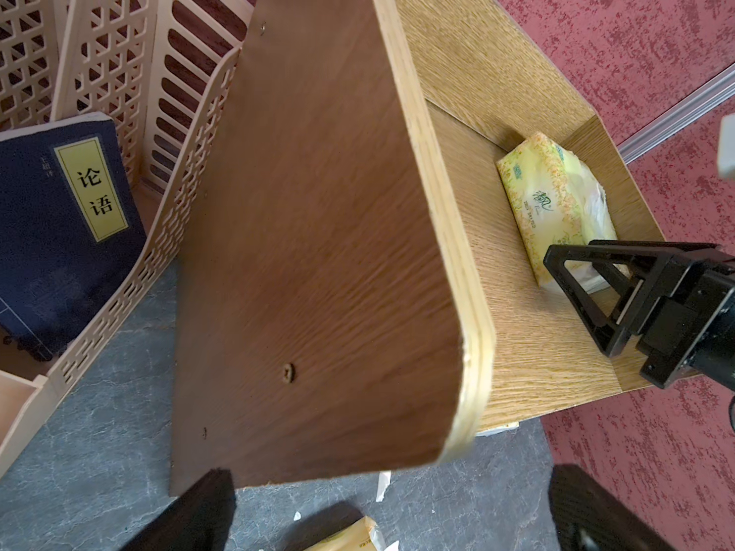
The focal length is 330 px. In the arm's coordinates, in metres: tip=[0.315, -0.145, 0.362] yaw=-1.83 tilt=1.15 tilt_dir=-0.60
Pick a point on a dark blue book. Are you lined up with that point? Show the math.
Dark blue book: at (24, 222)
Going straight down, the gripper lands at: (180, 509)
Error right in the picture ≈ -0.178 m
Error up in the picture ≈ 0.170 m
Picture right, in the arm's axes = (cos(yaw), sin(yaw)) = (cos(-1.83), sin(-1.83)) = (-0.256, -0.967)
Picture up, in the arm's axes = (-sin(yaw), cos(yaw)) = (0.967, -0.256)
Move = error right × picture right + error up × picture up = -0.178 × (-0.256, -0.967) + 0.170 × (0.967, -0.256) = (0.210, 0.129) m
Goal = tip + move = (0.315, -0.145) + (0.210, 0.129) = (0.525, -0.016) m
Distance to move = √(0.210² + 0.129²) = 0.246 m
Lined up (within 0.02 m)? 0.246 ≥ 0.02, so no
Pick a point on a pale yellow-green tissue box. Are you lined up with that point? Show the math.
Pale yellow-green tissue box: at (549, 205)
Going straight down, the gripper lands at: (180, 509)
Error right in the picture ≈ 0.158 m
Error up in the picture ≈ 0.200 m
Picture right, in the arm's axes = (cos(yaw), sin(yaw)) = (cos(-1.83), sin(-1.83)) = (-0.256, -0.967)
Picture up, in the arm's axes = (-sin(yaw), cos(yaw)) = (0.967, -0.256)
Move = error right × picture right + error up × picture up = 0.158 × (-0.256, -0.967) + 0.200 × (0.967, -0.256) = (0.153, -0.204) m
Goal = tip + move = (0.315, -0.145) + (0.153, -0.204) = (0.468, -0.349) m
Distance to move = √(0.153² + (-0.204)²) = 0.255 m
Lined up (within 0.02 m)? 0.255 ≥ 0.02, so no
